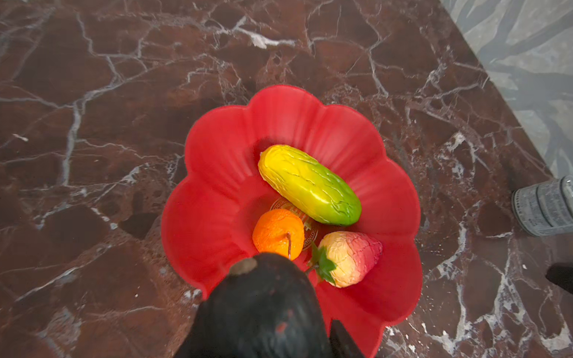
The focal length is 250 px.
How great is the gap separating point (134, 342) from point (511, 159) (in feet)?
1.950

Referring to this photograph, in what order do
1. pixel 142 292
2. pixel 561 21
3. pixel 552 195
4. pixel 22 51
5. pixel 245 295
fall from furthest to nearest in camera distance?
pixel 561 21, pixel 552 195, pixel 22 51, pixel 142 292, pixel 245 295

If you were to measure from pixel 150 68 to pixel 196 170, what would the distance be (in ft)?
0.490

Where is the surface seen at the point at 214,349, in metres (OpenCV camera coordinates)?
(-0.019, 0.043, 0.064)

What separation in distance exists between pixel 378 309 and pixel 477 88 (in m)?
0.454

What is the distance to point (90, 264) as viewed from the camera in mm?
201

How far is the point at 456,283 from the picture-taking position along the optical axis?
1.073 feet

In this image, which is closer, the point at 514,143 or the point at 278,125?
the point at 278,125

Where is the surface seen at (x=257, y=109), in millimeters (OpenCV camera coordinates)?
(-31, -66, 257)

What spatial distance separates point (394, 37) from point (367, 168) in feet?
0.931

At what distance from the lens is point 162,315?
207 millimetres

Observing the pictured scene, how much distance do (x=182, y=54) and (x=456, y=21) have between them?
23.76 inches

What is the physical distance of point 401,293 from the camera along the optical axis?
24.6 cm

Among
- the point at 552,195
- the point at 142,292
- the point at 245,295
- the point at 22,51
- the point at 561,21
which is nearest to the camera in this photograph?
the point at 245,295

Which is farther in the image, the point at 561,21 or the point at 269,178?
the point at 561,21

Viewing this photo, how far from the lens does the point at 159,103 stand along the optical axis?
0.269 meters

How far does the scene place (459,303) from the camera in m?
0.318

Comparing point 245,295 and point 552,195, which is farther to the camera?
point 552,195

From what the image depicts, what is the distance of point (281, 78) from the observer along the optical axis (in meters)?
0.339

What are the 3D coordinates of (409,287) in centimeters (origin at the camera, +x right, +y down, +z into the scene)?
(12.0, 10.0, 24.7)

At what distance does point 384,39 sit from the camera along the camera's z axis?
0.443 meters

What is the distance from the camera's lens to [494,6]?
0.529 metres

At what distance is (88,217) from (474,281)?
0.455m
